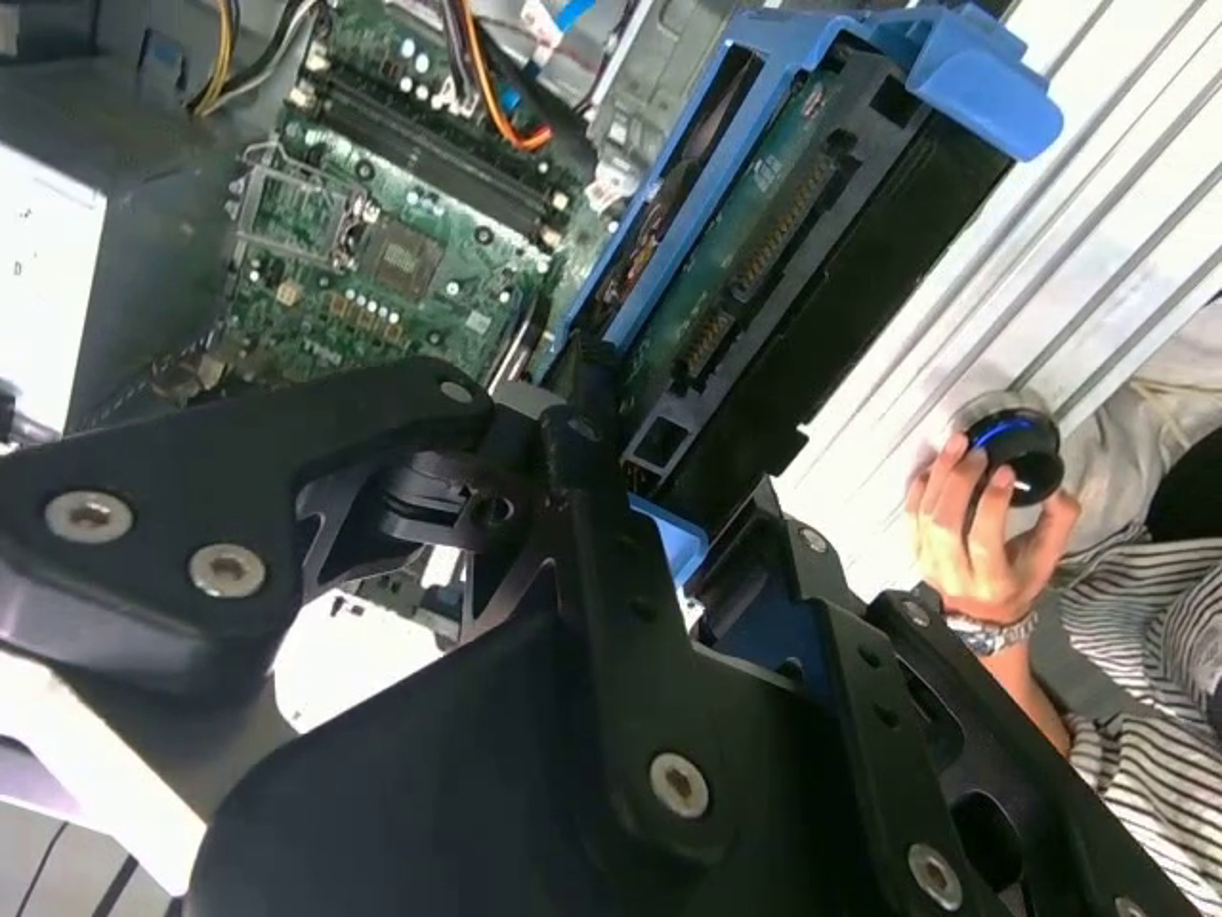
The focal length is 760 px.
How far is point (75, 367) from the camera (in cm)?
34.6
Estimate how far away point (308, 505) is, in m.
0.086
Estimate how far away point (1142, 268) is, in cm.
45.3
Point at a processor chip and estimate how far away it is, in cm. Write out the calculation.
Pixel: (401, 256)
Endpoints: (370, 245), (433, 274)
Size in pixels = sqrt((433 - 370)^2 + (274 - 245)^2) = 69 px
True size: about 4.0 cm
Distance = focal length * true size / size in pixels = 760 * 4.0 / 69 = 44.1 cm
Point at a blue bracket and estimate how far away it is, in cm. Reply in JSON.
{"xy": [961, 58], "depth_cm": 9.0}
